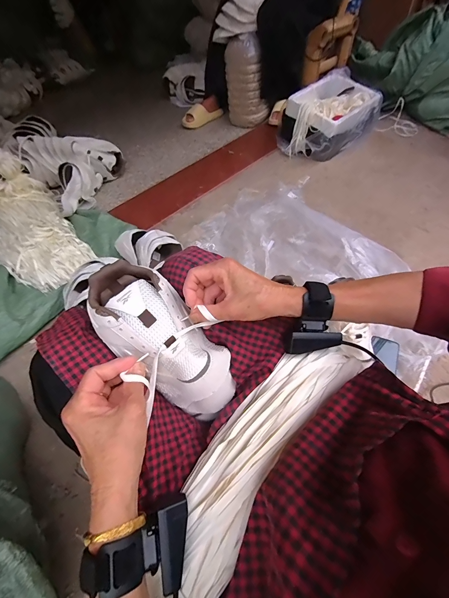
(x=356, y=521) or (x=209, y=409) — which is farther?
(x=209, y=409)

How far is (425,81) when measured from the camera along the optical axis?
1177 mm

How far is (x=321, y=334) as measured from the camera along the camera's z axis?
35.5 cm

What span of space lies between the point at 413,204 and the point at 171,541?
1242 millimetres

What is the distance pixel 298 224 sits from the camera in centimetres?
95.8

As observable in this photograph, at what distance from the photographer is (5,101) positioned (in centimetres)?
157.9

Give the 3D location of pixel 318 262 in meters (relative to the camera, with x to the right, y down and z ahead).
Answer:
(0.311, -0.121, 0.936)

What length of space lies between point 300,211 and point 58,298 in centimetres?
80.5

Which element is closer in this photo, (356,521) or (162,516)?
(356,521)

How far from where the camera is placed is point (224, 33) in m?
1.08

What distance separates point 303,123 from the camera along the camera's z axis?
3.649 ft

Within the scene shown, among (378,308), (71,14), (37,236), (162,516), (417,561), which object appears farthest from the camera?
(71,14)

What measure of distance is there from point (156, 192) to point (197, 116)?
1.899 feet

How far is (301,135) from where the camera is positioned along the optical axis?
1.14 m

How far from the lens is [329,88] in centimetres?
119.8

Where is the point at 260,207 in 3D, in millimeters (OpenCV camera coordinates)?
(131, -332, 1022)

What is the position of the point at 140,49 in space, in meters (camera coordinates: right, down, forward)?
(-0.575, -1.704, 1.923)

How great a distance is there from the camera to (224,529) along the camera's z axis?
0.28 metres

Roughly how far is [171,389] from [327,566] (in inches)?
9.29

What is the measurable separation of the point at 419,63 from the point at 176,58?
1.48 m

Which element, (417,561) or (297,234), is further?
(297,234)

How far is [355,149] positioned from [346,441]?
127.0 centimetres

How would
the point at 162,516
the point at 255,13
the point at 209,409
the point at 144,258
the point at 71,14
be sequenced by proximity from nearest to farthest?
1. the point at 162,516
2. the point at 209,409
3. the point at 144,258
4. the point at 255,13
5. the point at 71,14
